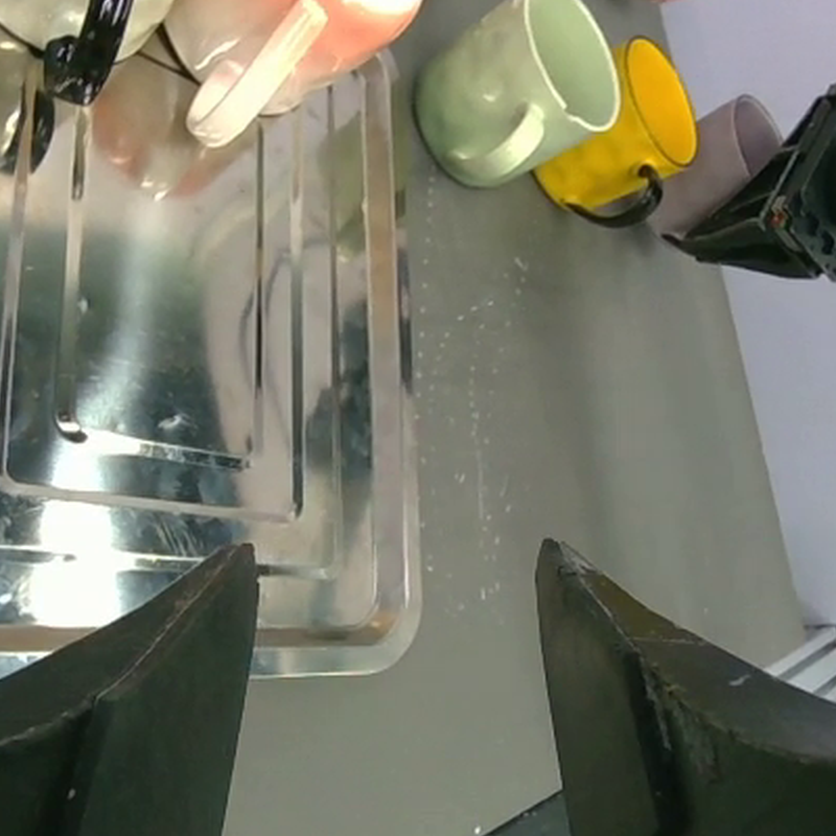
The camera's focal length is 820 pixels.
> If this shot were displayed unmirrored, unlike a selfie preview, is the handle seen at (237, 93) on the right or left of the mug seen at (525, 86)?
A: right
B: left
B
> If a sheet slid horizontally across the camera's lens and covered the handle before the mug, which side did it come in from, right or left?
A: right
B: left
B
